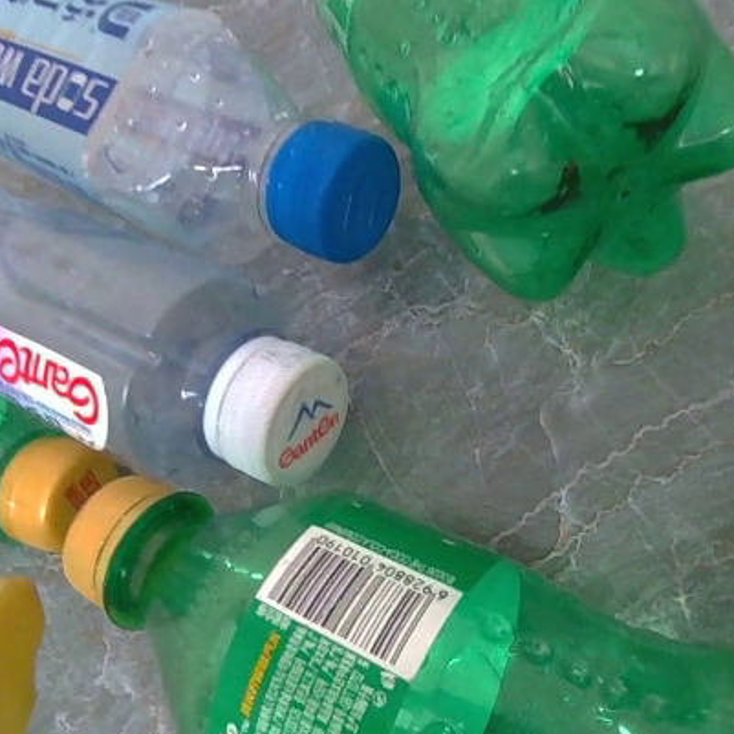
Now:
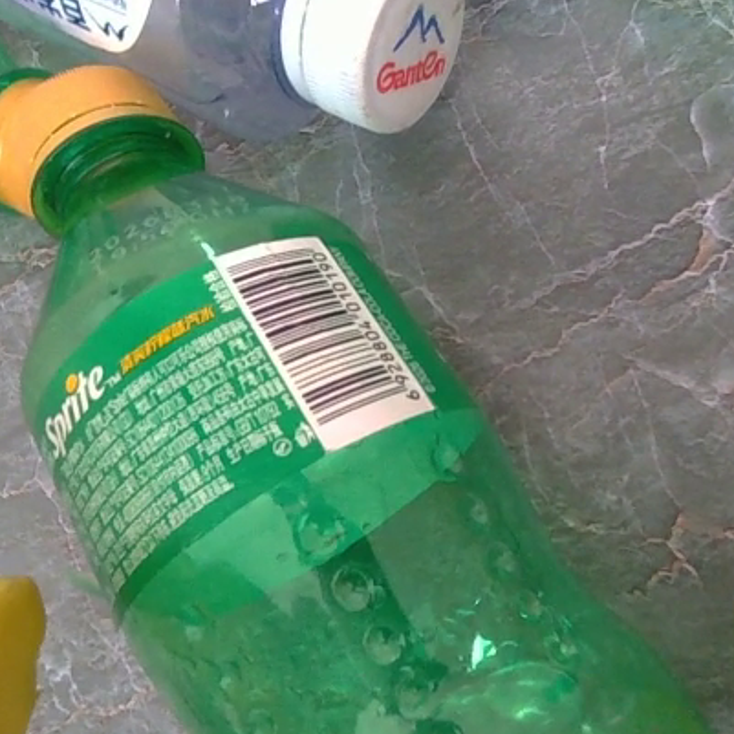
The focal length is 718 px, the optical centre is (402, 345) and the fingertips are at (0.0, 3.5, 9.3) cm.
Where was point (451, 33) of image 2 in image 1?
[337, 397]
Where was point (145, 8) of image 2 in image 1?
[104, 435]
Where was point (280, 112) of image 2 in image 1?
[222, 470]
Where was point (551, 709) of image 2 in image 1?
out of view
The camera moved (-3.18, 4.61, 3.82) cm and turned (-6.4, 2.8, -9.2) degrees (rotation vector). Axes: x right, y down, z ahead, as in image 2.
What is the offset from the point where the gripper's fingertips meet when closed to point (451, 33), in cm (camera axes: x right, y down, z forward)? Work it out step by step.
Same point in image 1: (337, 397)
Lens distortion: small
Without the rotation = (337, 397) rotated by (6.4, -2.8, 9.2) degrees = (301, 303)
Parallax in y = 303 - 33 = 270 px
Pixels from centre = 303 - 345 = -42 px
Depth = (focal length · move down - pixels from centre · move ahead) / parallax = (718 · 4.61 - (-42) · 3.82) / 270 = (3309.98 - (-160.44)) / 270 = 3470.42 / 270 = 12.9 cm
Right of the camera = (x - centre x) · depth / focal length = (451 - 402) · 12.9 / 718 = 0.9 cm
Down from the camera = (y - centre y) · depth / focal length = (33 - 345) · 12.9 / 718 = -5.6 cm
From the fingertips = (right, down, depth) - fingertips = (0.9, -5.6, 12.9) - (0.0, 3.5, 9.3) = (0.9, -9.1, 3.6) cm
Would closing now pinch that exact spot? no
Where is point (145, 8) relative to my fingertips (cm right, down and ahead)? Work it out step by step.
Same point in image 1: (104, 435)
Lens distortion: small
Without the rotation = (104, 435) rotated by (6.4, -2.8, 9.2) degrees = (59, 303)
Parallax in y = 303 - 8 = 295 px
Pixels from centre = 303 - 345 = -42 px
Depth = (focal length · move down - pixels from centre · move ahead) / parallax = (718 · 4.61 - (-42) · 3.82) / 295 = (3309.98 - (-160.44)) / 295 = 3470.42 / 295 = 11.8 cm
Right of the camera = (x - centre x) · depth / focal length = (145 - 402) · 11.8 / 718 = -4.2 cm
Down from the camera = (y - centre y) · depth / focal length = (8 - 345) · 11.8 / 718 = -5.5 cm
From the fingertips = (right, down, depth) - fingertips = (-4.2, -5.5, 11.8) - (0.0, 3.5, 9.3) = (-4.2, -9.0, 2.5) cm
Would closing now pinch that exact spot? no
